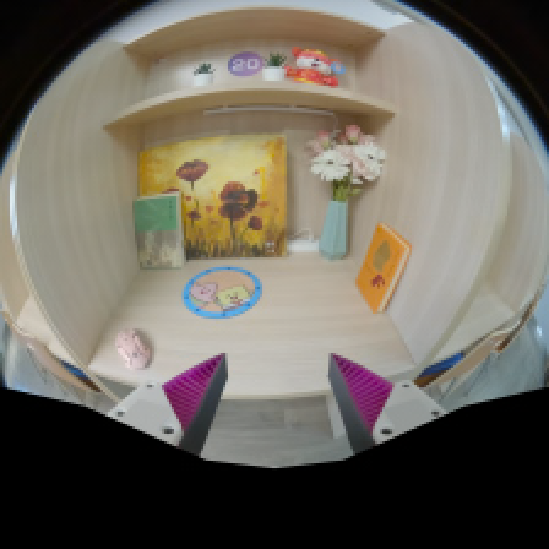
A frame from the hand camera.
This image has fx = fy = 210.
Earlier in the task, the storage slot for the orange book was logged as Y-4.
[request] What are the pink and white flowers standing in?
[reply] A pale blue-green vase
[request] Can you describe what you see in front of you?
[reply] A light wooden desk nook holds a yellow flower painting, a vase of flowers, two books, a round cartoon mat and a pink patterned object, with small plants and a red plush toy on the shelf above.
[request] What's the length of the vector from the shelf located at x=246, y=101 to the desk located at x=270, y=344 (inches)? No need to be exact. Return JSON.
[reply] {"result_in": 24}
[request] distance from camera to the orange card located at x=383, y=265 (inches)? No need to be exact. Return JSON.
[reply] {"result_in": 19}
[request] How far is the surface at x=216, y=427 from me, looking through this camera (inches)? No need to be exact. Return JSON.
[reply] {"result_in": 34}
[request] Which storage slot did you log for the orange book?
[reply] The orange book's storage slot was logged as Y-4.
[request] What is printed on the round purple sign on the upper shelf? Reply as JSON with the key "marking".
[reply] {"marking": "20"}
